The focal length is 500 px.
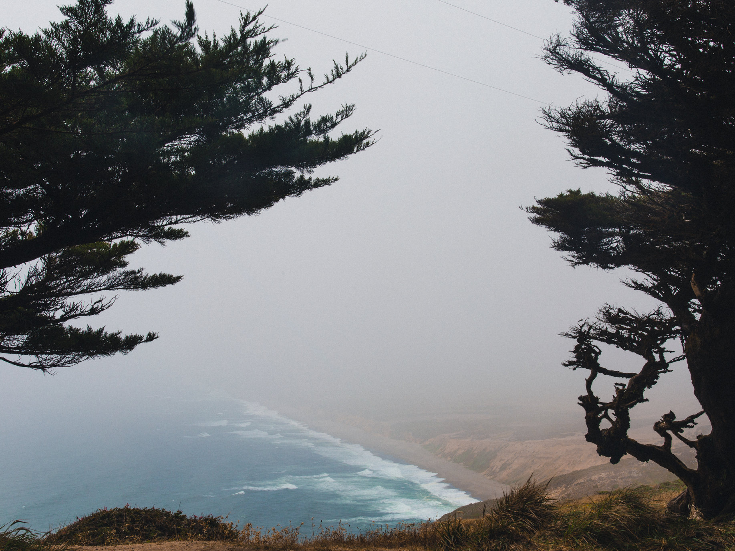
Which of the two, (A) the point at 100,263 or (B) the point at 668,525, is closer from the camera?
(B) the point at 668,525

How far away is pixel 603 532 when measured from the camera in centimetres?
533

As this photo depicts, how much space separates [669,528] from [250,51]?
279 inches

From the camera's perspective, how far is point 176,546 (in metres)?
5.36

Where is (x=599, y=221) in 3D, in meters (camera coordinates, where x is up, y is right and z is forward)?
(0.85, 3.66, 8.22)

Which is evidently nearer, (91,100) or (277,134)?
(91,100)

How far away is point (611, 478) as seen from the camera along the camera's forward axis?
84.6 ft

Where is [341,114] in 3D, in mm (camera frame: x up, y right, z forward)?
(1959, -339, 6160)

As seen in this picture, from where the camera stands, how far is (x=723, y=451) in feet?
20.7

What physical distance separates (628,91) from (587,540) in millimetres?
4926

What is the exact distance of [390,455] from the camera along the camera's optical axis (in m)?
58.4

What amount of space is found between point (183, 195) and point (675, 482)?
12571 millimetres

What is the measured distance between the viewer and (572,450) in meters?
40.8

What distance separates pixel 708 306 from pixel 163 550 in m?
6.97

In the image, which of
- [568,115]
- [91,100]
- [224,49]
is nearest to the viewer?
[91,100]

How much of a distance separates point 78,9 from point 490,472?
1840 inches

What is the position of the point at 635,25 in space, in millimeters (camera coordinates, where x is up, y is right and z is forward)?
(2582, 2762, 5475)

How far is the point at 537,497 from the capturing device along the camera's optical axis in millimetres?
5878

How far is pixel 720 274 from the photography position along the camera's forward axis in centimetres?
653

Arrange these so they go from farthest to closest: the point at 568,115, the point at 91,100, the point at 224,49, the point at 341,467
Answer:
the point at 341,467, the point at 568,115, the point at 224,49, the point at 91,100

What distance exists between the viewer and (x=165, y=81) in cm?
479

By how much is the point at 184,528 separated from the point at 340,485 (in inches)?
1823

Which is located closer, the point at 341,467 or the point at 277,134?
the point at 277,134
